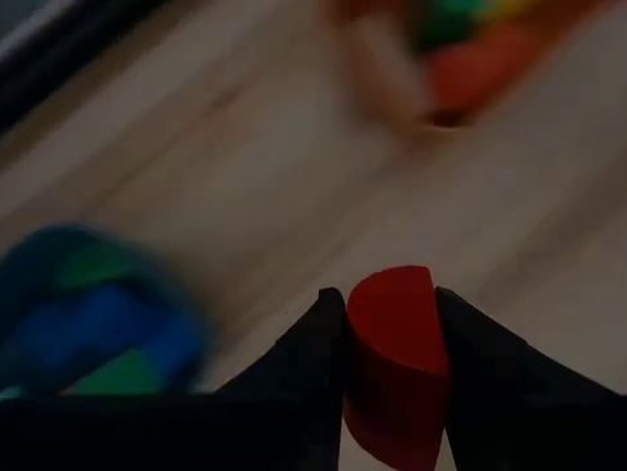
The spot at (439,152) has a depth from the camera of 25.0 centimetres.
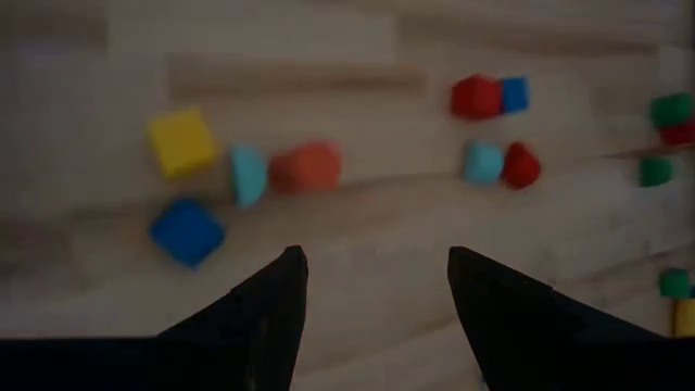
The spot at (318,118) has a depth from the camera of 26.3 centimetres.
